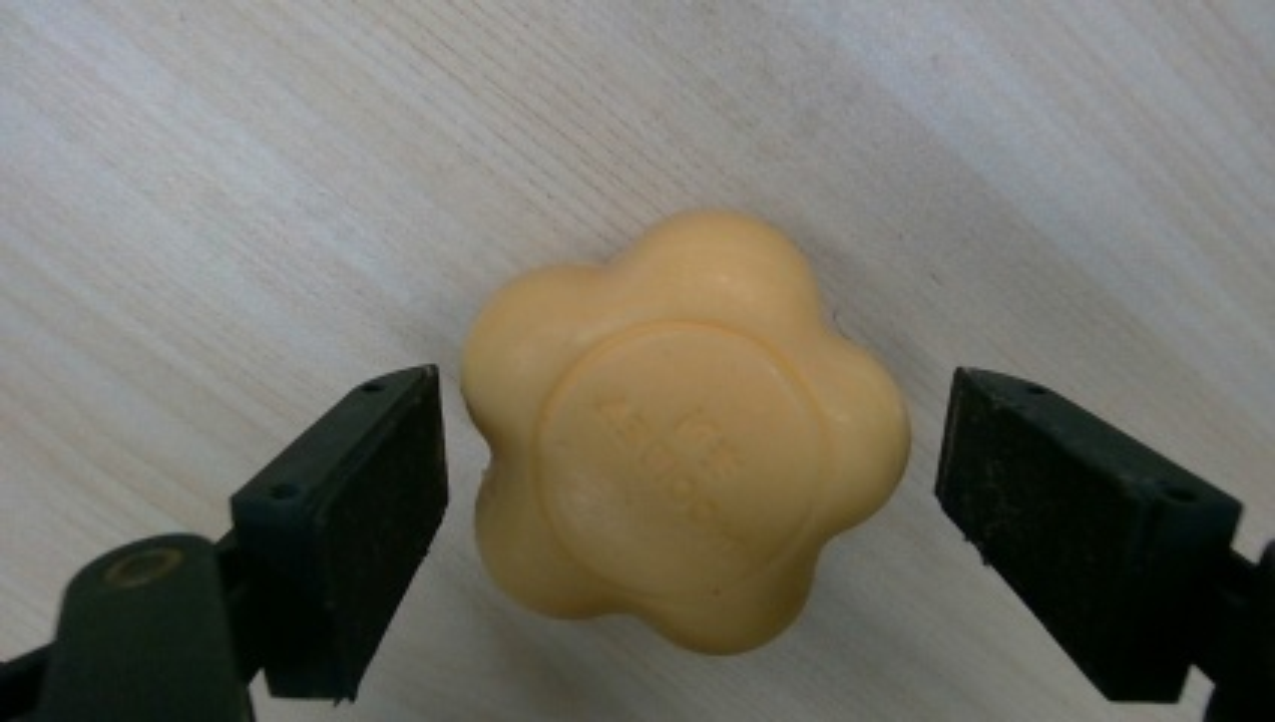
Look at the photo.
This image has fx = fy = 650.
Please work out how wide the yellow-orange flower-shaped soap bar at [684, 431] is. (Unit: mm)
It's about 58 mm across.
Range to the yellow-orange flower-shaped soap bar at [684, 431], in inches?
It's about 3.4 in away.
